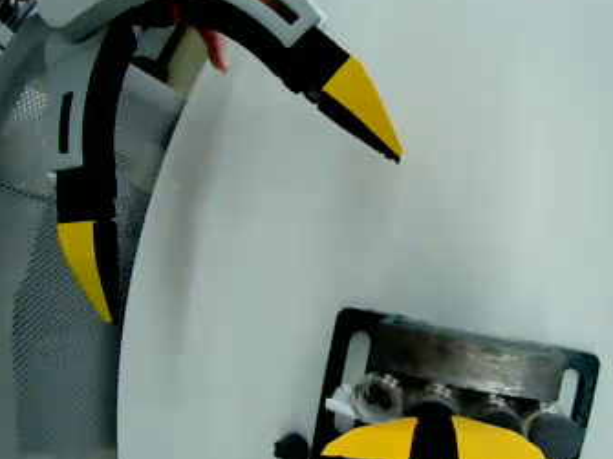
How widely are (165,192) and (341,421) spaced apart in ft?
0.64

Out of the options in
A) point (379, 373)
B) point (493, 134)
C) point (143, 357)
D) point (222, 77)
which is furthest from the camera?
point (222, 77)

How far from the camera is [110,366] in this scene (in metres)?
0.29

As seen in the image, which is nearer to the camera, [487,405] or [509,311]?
[487,405]

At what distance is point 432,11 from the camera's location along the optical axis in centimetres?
23.7

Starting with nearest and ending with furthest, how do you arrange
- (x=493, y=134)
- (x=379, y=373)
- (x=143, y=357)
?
(x=379, y=373) → (x=493, y=134) → (x=143, y=357)

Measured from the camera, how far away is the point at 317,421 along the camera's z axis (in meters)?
0.19

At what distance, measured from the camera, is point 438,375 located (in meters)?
0.14

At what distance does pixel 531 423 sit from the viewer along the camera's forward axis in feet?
0.35

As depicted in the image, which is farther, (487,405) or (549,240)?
(549,240)

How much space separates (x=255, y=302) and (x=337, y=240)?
0.06m

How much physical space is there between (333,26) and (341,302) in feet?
0.65

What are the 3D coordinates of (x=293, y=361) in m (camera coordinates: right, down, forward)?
(-0.010, 0.072, 0.207)

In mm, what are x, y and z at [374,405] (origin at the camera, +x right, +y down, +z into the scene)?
(23, 69, 140)

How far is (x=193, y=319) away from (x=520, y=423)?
195 millimetres

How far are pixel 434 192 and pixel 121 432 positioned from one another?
281mm

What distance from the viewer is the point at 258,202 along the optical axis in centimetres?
24.1

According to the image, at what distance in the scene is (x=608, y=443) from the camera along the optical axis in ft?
0.43

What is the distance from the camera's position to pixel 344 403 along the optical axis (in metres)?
0.15

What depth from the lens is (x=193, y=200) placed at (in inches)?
10.32

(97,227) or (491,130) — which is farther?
(491,130)

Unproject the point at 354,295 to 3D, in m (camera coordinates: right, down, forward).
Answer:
(0.025, 0.035, 0.203)

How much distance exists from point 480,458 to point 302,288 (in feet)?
0.49
